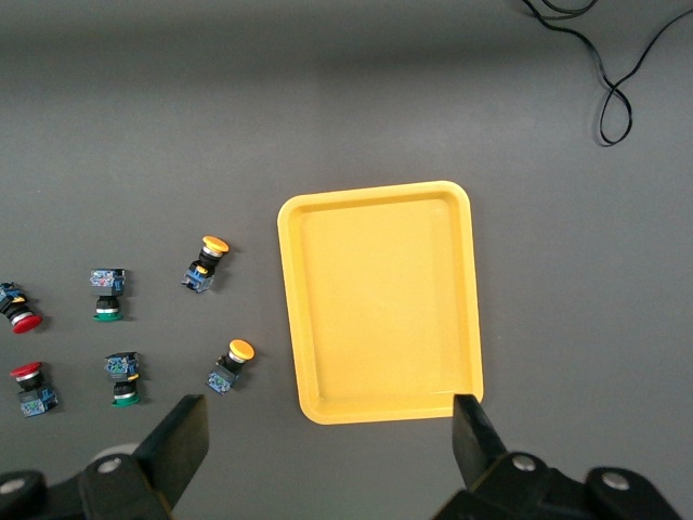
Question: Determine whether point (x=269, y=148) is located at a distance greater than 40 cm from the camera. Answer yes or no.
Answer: yes

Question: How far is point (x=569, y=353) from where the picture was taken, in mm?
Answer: Maybe 605 mm.

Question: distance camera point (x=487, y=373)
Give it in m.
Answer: Somewhere near 0.617 m.

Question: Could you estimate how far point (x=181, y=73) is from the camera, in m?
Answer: Estimated at 0.609 m.

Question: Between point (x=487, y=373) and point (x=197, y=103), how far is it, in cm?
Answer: I get 58.3 cm.

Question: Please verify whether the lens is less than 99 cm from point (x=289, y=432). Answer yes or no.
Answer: yes

